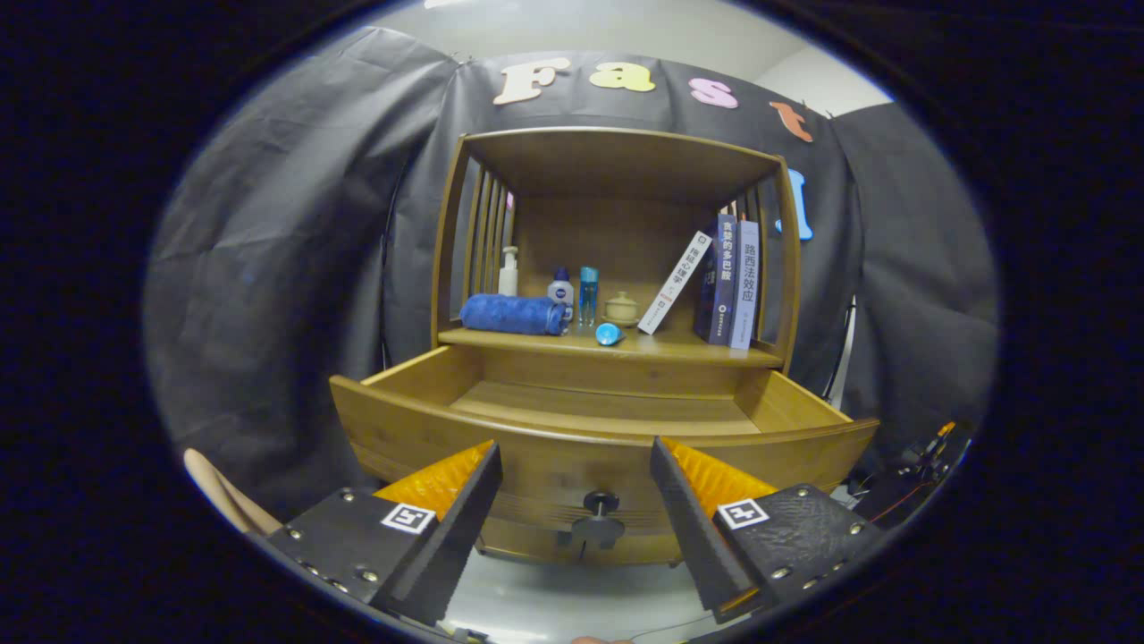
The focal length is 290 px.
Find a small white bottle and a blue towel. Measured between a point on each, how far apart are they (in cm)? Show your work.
Small white bottle: pixel (506, 284), depth ≈ 62.4 cm
Blue towel: pixel (530, 316), depth ≈ 44.2 cm
Gap across the image ≈ 12.7 cm
Depth gap = 62.4 − 44.2 = 18.2 cm
Straight-line distance = √(gap across the image² + depth gap²) = √(12.7² + 18.2²) = 22.2 cm
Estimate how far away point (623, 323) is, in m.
0.61
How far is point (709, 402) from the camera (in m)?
0.47
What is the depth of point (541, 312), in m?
0.45
